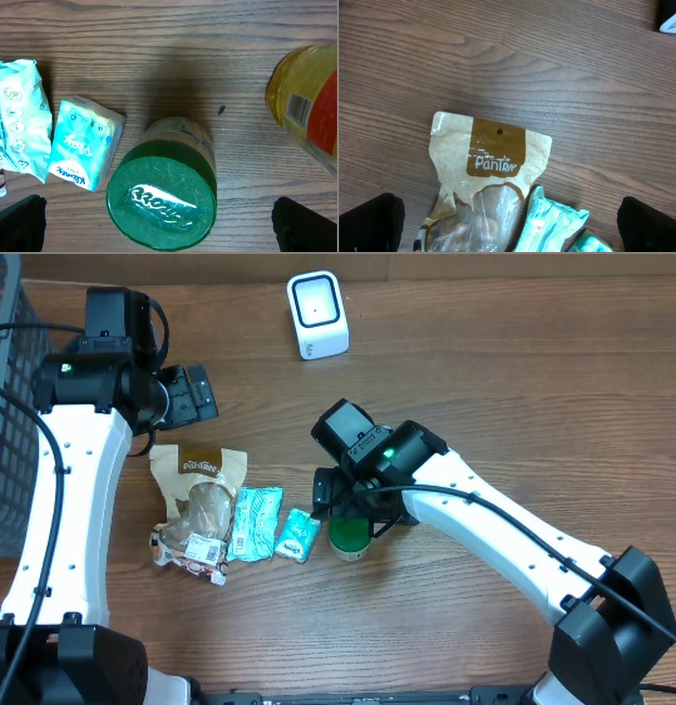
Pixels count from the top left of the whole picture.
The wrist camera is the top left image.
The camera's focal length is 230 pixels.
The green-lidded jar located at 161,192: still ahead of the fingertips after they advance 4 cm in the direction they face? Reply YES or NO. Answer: NO
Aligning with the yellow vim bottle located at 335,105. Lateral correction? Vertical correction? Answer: 7.1 cm right and 3.9 cm up.
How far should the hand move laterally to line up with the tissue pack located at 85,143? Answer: My estimate is 6.7 cm left.
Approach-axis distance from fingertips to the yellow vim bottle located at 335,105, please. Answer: 1.8 cm in the pointing direction.
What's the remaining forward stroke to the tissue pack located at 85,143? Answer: About 9.7 cm, forward only.
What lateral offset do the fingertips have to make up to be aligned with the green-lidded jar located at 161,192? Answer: Close to 0.2 cm left.
